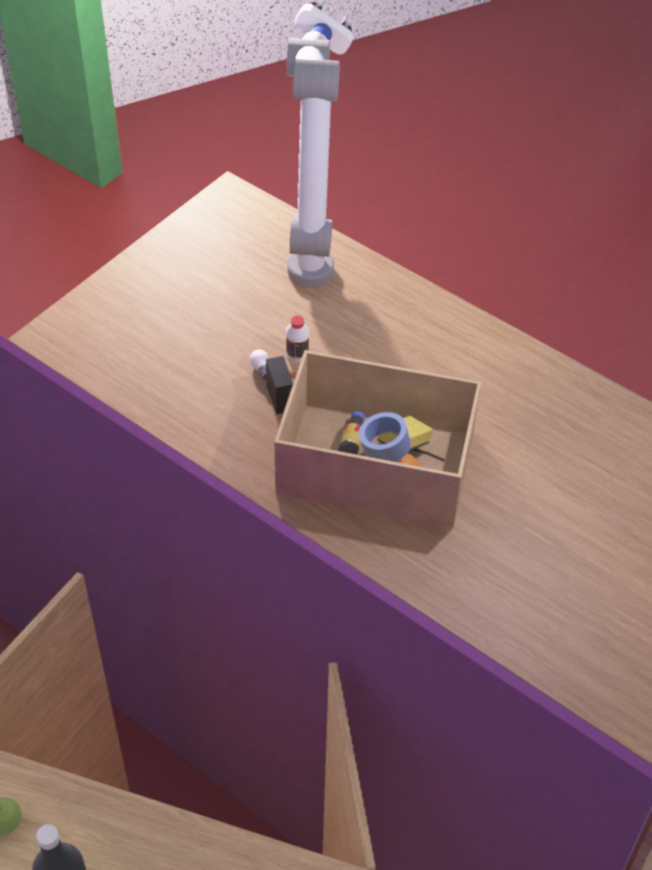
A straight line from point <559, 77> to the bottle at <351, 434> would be 2.84 meters long.
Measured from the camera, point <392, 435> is 2.88 meters away.
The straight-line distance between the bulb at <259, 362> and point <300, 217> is 0.36 meters.
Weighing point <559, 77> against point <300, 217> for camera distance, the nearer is point <300, 217>.
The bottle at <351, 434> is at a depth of 2.93 meters.
